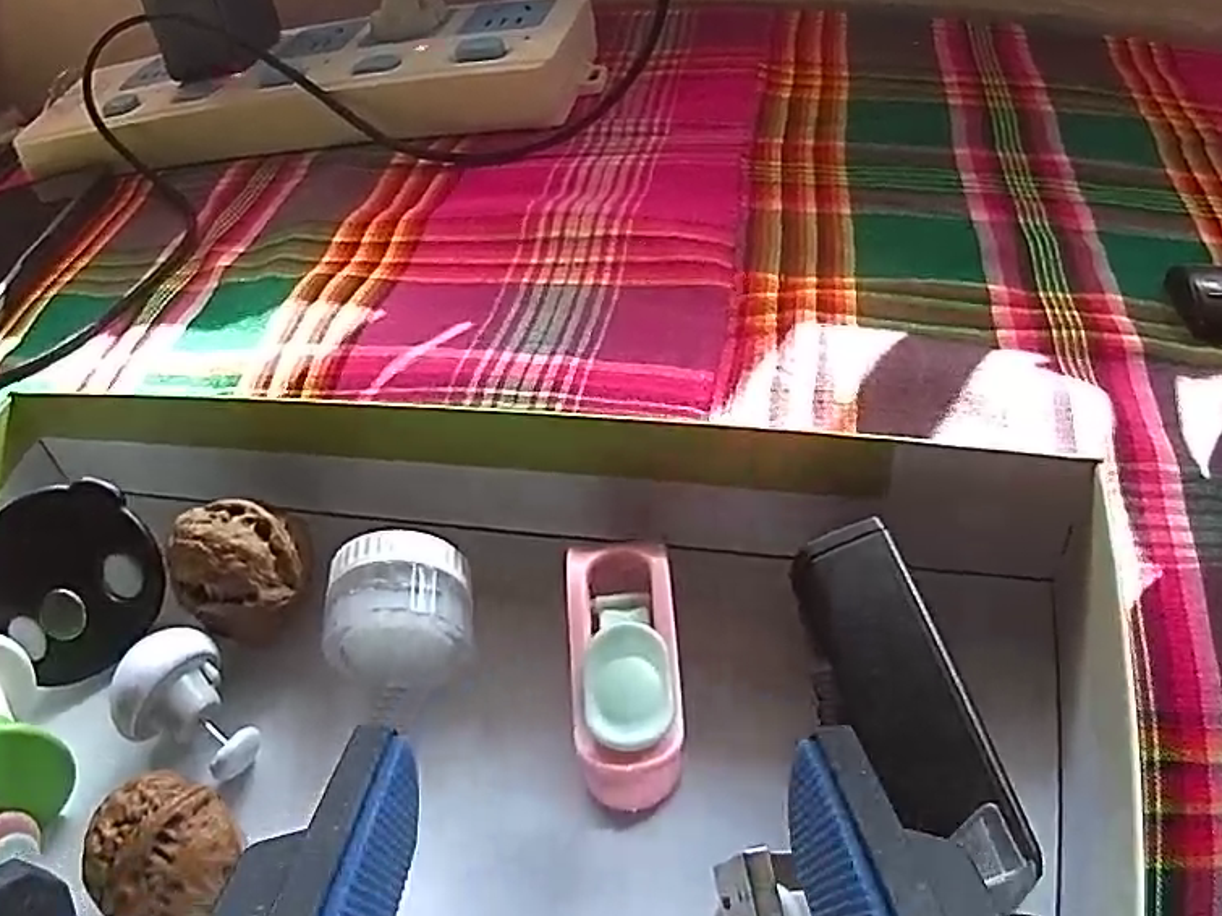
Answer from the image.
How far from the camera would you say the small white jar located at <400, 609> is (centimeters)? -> 16.9 cm
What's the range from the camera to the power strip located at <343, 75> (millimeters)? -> 343 mm
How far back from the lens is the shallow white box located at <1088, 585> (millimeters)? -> 156 mm
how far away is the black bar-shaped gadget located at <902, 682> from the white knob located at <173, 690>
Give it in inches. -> 5.1 in
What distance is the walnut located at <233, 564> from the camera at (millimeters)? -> 181 mm
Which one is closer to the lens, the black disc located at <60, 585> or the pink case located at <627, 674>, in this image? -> The pink case
